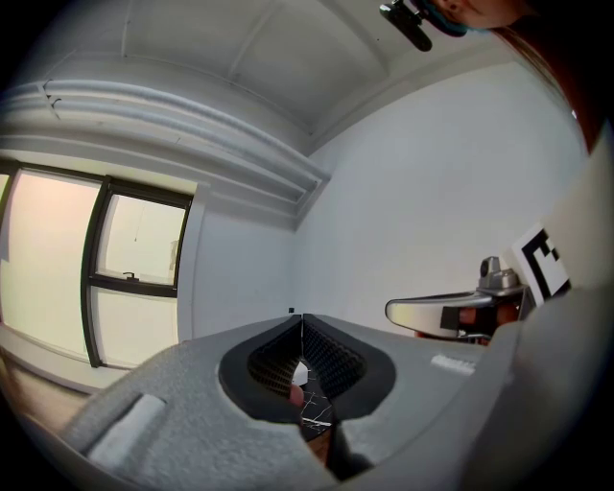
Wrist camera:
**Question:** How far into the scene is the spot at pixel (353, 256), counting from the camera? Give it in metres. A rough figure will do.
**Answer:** 1.0 m

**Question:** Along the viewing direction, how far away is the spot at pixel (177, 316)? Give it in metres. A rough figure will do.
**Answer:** 0.8 m

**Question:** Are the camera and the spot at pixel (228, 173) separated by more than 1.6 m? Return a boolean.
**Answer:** false

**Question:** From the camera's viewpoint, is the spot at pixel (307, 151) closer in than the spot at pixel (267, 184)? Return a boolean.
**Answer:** false

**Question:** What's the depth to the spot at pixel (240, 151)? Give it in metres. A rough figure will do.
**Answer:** 1.0 m

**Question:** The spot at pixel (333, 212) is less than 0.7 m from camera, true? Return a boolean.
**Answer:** false

